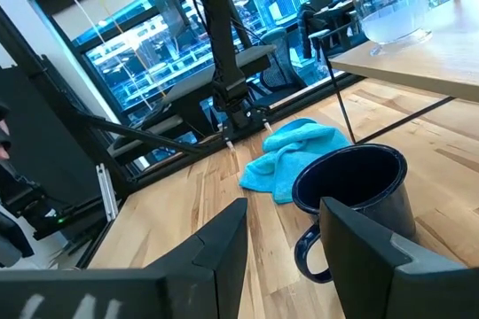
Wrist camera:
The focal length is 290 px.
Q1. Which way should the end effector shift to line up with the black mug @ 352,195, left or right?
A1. I'm going with right.

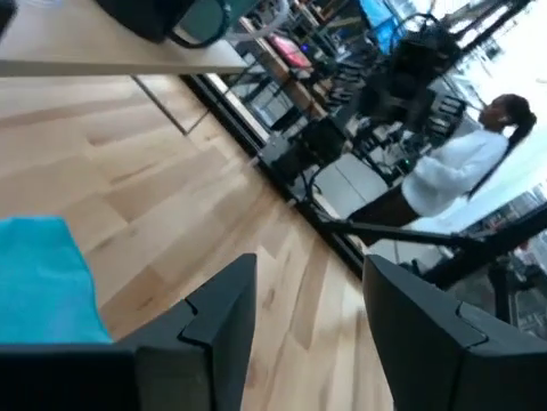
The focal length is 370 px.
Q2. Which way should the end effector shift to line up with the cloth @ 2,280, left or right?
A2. I'm going with left.

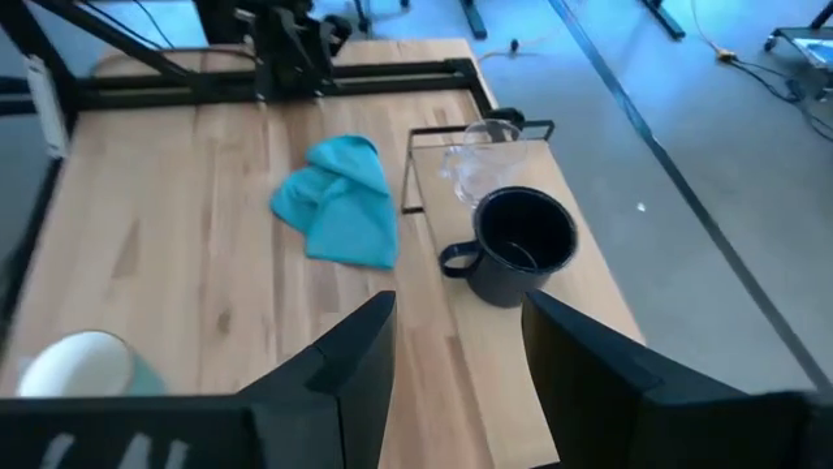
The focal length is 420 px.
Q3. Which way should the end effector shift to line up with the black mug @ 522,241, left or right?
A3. I'm going with right.

